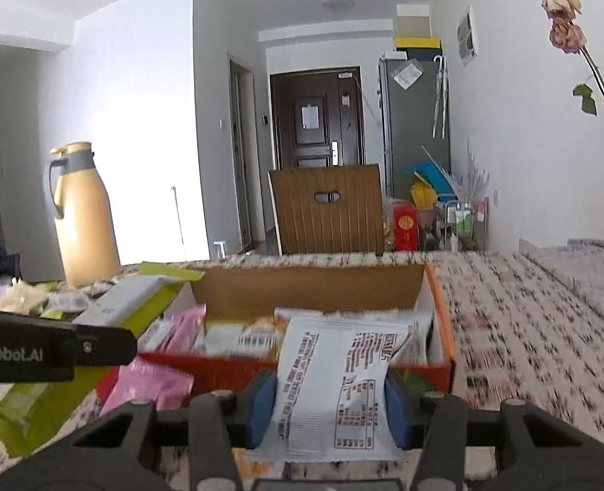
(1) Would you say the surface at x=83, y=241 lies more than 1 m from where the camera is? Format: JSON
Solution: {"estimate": false}
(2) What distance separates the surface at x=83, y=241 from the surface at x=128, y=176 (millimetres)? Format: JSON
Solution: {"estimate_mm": 2499}
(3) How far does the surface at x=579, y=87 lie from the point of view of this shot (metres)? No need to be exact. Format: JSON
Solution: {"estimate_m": 0.49}
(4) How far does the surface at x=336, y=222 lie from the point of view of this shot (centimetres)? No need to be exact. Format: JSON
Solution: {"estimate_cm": 130}
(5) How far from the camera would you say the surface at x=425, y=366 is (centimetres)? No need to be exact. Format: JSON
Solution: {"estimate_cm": 22}
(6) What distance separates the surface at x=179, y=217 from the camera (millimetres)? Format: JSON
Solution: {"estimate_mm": 2928}
